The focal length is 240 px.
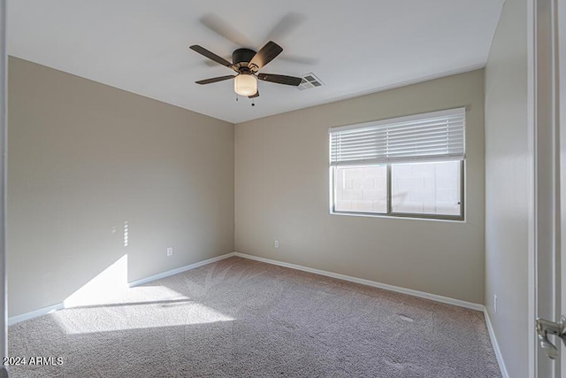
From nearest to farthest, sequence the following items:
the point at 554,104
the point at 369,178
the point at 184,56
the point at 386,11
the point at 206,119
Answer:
the point at 554,104, the point at 386,11, the point at 184,56, the point at 369,178, the point at 206,119

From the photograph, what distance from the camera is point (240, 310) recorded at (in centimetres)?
266

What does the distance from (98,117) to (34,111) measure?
1.85 feet

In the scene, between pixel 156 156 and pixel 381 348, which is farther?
pixel 156 156

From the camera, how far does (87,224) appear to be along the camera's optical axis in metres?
2.88

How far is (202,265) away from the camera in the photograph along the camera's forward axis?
4137 mm

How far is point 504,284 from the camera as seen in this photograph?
170 centimetres

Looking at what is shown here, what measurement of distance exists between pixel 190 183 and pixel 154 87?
1.51 metres

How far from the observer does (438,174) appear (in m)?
2.91

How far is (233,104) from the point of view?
3715 mm

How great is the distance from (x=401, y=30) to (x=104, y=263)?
4015 millimetres

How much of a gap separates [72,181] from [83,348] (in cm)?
174

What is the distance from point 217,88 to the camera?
3168 mm

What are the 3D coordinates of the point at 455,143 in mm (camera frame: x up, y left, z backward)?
(514, -1958, -2777)

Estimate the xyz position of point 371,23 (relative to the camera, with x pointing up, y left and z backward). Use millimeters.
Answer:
(1314, -706, -1938)

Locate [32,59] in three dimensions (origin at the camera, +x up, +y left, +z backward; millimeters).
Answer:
(1295, 2515, -2447)

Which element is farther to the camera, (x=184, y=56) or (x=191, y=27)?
(x=184, y=56)

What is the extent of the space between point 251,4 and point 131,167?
2.59 meters

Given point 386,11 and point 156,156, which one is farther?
point 156,156

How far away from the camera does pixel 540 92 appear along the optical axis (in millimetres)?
837

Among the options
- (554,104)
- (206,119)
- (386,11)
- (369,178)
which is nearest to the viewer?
(554,104)

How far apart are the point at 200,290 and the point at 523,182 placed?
3.27 metres

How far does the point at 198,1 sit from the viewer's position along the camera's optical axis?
1.72 m
